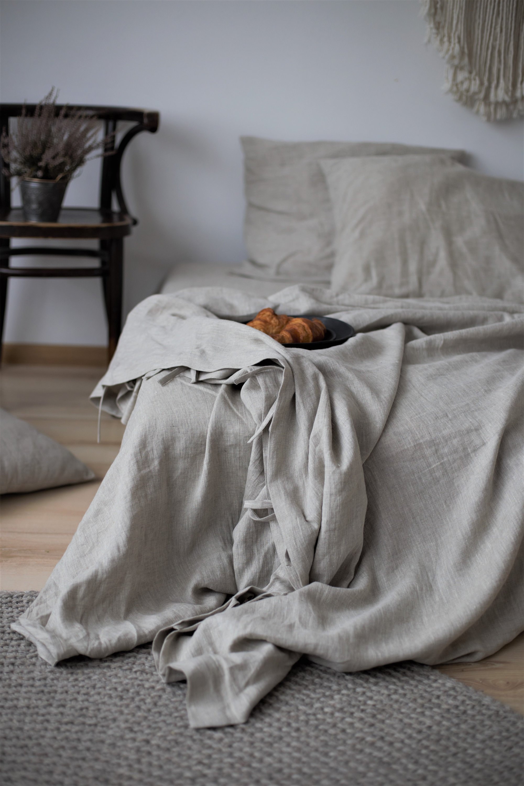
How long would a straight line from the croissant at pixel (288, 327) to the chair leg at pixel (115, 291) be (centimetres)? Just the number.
96.7
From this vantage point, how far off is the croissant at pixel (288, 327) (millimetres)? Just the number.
2395
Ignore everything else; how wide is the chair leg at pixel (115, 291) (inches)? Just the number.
1.6
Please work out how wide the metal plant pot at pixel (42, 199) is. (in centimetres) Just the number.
13.6
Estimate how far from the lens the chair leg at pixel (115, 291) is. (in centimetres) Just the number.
318.8
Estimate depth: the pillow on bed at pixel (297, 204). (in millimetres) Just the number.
3312
